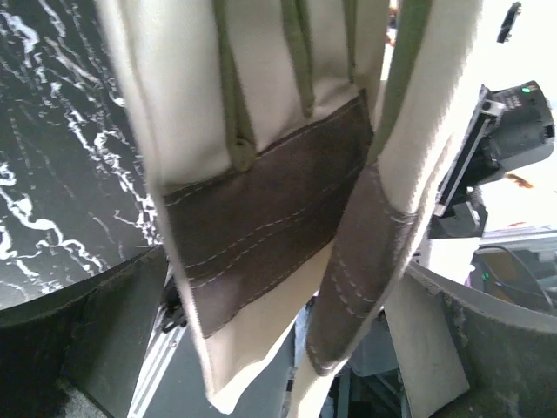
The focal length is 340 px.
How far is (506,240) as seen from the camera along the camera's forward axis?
71.7cm

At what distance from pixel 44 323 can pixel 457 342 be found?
0.095 metres

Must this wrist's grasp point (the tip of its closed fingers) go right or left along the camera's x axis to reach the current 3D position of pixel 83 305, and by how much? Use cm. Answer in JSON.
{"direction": "left", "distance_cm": 4.7}

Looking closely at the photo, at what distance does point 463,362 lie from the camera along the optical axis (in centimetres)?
8.0

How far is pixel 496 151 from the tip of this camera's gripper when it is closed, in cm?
25.6

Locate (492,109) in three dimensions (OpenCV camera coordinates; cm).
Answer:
(14.9, -7.0, 22.9)

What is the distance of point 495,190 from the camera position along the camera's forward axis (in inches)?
27.02

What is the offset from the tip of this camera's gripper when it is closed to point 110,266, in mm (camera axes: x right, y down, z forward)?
(-209, 51, 291)

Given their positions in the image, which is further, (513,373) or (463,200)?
(463,200)

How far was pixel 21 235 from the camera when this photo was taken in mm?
346

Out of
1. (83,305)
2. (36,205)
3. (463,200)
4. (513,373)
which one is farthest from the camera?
(36,205)

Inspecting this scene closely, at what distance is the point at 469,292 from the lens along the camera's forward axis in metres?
0.094

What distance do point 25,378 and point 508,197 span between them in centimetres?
82.0

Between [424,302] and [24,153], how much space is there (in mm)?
415

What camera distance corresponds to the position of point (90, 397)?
0.089 m

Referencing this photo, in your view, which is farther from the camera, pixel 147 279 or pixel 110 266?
pixel 110 266

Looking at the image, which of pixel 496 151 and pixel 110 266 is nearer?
pixel 496 151

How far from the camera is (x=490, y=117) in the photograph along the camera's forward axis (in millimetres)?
232

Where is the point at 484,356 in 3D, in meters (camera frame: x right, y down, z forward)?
(0.046, 0.031, 0.073)

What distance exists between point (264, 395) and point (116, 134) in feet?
2.035

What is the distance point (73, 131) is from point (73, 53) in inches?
4.24

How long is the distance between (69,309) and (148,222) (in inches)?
17.90

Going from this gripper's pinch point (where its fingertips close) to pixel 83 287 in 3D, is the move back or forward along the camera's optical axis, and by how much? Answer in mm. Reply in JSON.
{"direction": "back", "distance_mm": 53}

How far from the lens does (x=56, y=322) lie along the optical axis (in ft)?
0.246

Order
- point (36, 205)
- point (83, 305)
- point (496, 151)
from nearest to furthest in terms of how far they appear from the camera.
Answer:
point (83, 305), point (496, 151), point (36, 205)

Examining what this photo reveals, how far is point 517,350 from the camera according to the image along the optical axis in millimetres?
63

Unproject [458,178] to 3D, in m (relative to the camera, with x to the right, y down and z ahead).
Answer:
(0.138, -0.025, 0.251)
